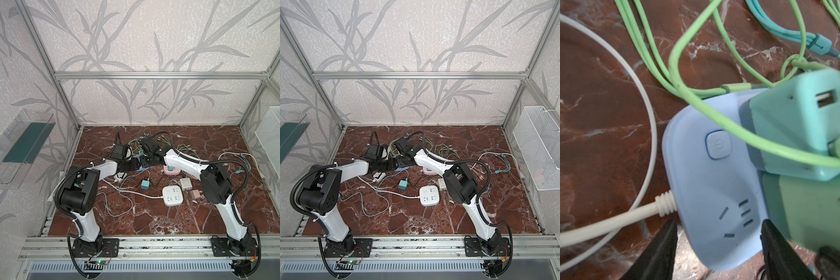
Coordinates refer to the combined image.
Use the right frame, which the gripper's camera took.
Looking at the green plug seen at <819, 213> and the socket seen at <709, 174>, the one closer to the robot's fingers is the socket.
